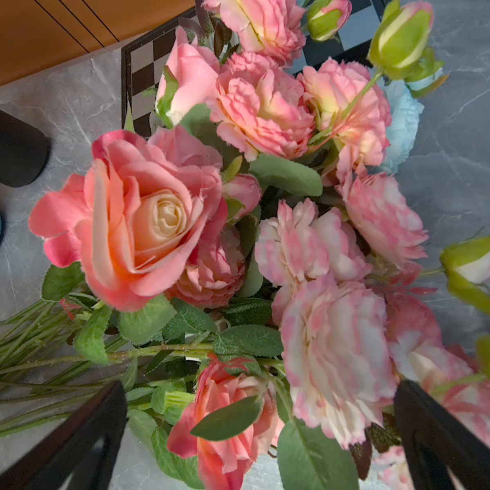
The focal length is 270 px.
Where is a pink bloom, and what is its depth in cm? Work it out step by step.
Position in the image: (226, 458)
Opposite edges: (185, 409), (267, 451)
Size in the image = sqrt((267 - 185)**2 + (451 - 409)**2) = 92 px
Real size ~ 6.0 cm
Depth = focal length * real size / size in the image = 270 * 6.0 / 92 = 17.6 cm
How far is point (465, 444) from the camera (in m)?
0.07
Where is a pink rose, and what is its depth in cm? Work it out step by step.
Position in the image: (128, 218)
Opposite edges: (90, 168), (188, 257)
Size in the image = sqrt((188 - 90)**2 + (257 - 168)**2) = 132 px
Real size ~ 5.3 cm
Depth = focal length * real size / size in the image = 270 * 5.3 / 132 = 10.8 cm
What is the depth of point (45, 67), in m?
0.55
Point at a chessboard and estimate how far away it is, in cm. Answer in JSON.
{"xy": [144, 55], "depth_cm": 35.9}
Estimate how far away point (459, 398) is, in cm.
12.4
